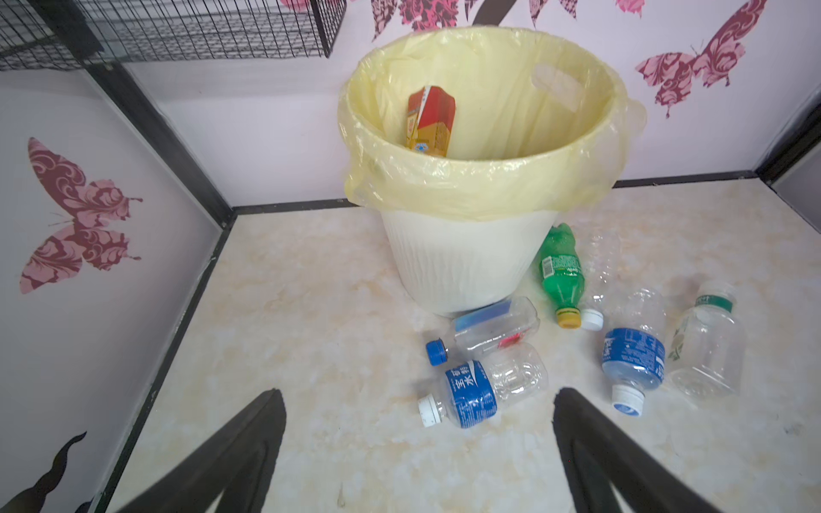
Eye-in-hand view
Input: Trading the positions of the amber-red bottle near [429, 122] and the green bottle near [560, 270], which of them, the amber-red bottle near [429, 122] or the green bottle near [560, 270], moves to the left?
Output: the green bottle
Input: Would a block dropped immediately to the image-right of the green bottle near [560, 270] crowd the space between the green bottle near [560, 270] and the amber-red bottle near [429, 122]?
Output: no
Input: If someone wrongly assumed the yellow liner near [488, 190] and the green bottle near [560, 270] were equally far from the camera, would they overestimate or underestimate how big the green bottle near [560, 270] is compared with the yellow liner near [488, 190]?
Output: underestimate
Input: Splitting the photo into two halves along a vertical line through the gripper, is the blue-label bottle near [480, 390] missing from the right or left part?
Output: left
